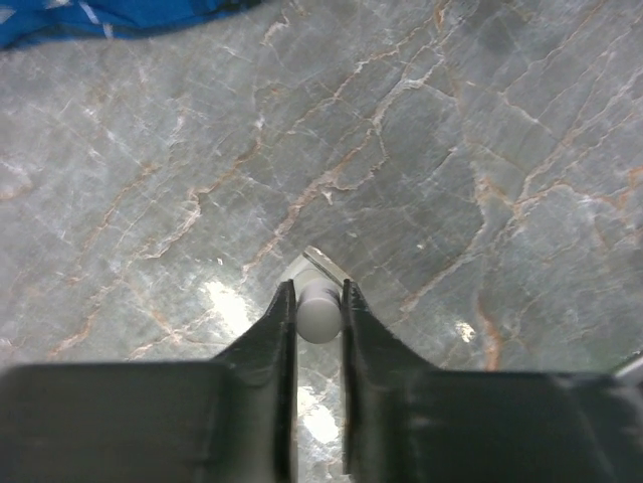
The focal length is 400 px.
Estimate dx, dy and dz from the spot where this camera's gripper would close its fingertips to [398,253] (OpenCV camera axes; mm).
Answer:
(36, -14, 40)

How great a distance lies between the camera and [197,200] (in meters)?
0.190

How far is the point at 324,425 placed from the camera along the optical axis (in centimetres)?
19.8

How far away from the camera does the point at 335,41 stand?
18.1cm

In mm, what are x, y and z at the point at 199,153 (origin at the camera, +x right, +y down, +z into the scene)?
(-61, -43, 187)

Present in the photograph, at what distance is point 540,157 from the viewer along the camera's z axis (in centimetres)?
18.3

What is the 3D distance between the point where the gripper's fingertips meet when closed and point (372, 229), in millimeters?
52

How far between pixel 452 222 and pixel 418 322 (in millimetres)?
51

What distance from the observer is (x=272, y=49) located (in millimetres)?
182

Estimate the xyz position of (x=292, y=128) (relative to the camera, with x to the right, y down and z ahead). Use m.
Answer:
(-0.016, -0.054, 0.185)

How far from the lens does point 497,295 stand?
19.0cm

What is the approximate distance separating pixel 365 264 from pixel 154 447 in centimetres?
16.3

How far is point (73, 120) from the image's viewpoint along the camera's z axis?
18.8 centimetres

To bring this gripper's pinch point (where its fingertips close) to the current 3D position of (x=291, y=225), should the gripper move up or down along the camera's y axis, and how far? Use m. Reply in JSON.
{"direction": "up", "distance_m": 0.027}

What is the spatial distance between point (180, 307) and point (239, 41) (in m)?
0.130

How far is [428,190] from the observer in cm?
18.6

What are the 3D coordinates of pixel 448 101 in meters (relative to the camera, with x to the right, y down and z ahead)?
(0.056, -0.066, 0.182)

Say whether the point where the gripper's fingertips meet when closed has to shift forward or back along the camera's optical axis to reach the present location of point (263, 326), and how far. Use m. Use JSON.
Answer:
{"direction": "back", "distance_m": 0.047}

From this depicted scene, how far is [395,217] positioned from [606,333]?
0.118 meters

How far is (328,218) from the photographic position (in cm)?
18.9

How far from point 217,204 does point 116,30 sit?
0.297ft

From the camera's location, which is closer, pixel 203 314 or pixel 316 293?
pixel 316 293

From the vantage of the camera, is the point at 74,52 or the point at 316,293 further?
the point at 74,52

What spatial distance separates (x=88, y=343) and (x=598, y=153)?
265 millimetres
